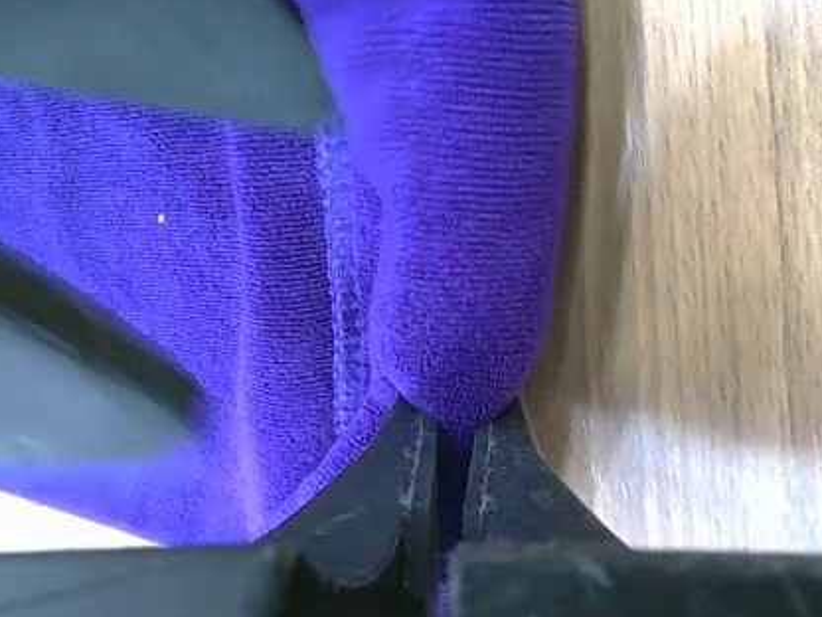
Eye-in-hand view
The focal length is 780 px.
### Say whether the purple towel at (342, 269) is left of the gripper. Yes or no?
Yes

### The purple towel — how far ahead of the fingertips along the approach axis?
Approximately 2.6 cm

